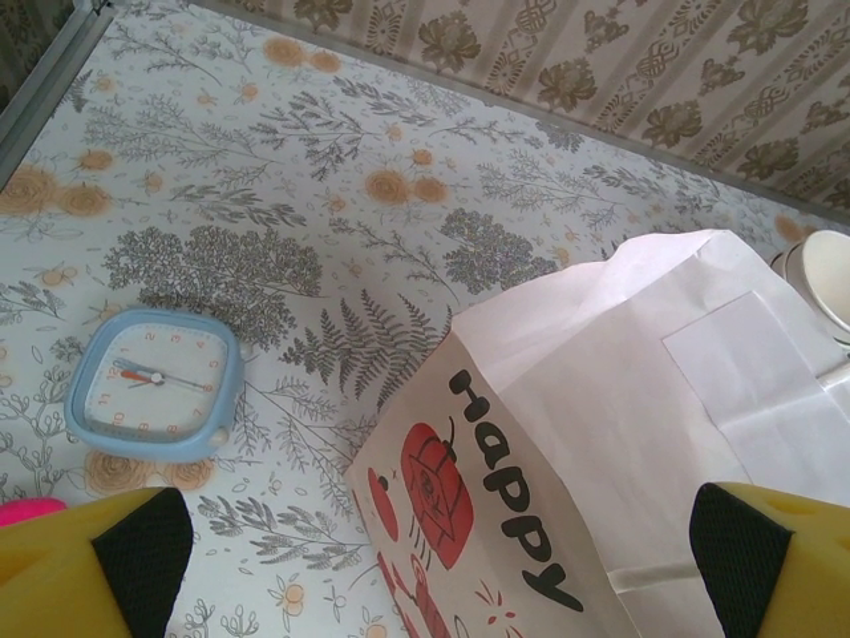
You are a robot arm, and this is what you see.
Tell me how wide the blue clock seen at (153,395) is. Use a full sentence.
The physical width of the blue clock seen at (153,395) comes out to 9.4 cm.
Need depth of the word HAPPY seen at (518,499) from the camera. Use a full sentence.
The word HAPPY seen at (518,499) sits 13.7 cm from the camera.
If you stretched a string from the blue clock seen at (153,395) straight to the word HAPPY seen at (518,499), how long would it be? Use a full sentence.
Between the blue clock seen at (153,395) and the word HAPPY seen at (518,499), the distance is 26.3 cm.
How far does the blue clock seen at (153,395) lie from the point of view of this shot? Use a full sentence.
The scene depth at the blue clock seen at (153,395) is 31.6 cm.
